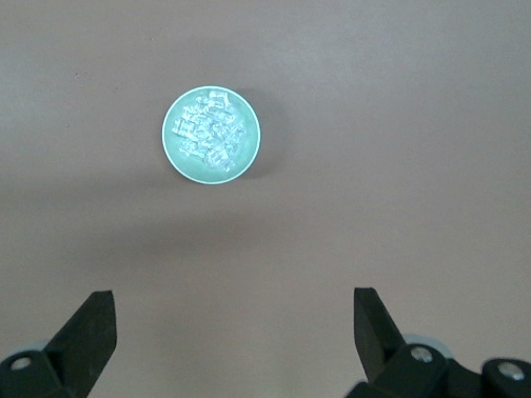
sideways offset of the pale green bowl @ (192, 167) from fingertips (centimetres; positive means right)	-8
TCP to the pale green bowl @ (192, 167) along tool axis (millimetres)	418
